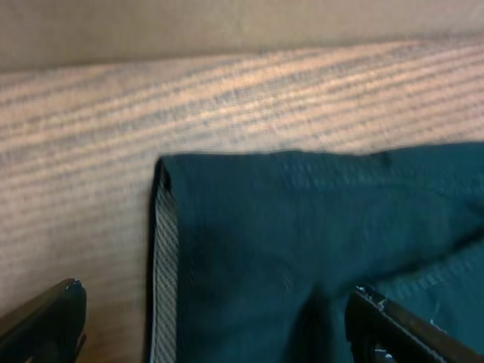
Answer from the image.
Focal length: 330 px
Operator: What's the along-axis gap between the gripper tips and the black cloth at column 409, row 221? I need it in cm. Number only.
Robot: 5.3
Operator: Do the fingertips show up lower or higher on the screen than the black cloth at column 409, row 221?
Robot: lower
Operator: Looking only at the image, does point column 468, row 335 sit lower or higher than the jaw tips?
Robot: lower
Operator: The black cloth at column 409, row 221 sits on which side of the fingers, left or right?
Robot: right
